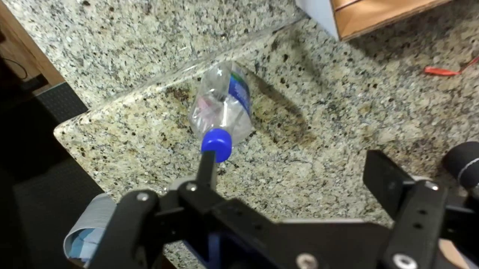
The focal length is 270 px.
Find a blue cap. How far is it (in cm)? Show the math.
Pixel: (217, 142)
Edges: (204, 135), (231, 153)
Size in pixels = sqrt((231 - 204)^2 + (153 - 135)^2) = 32 px
Actual size ≈ 3.1 cm
Distance from the camera = focal length * actual size / size in pixels = 270 * 3.1 / 32 = 26.2 cm
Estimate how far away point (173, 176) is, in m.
0.52
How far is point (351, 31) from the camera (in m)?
0.25
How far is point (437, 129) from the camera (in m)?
0.47
